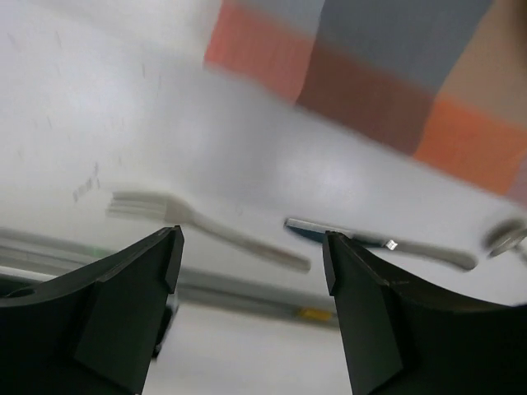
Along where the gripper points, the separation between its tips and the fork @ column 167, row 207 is 8.9 centimeters.
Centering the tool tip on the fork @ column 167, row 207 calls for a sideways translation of 7.7 centimeters left.
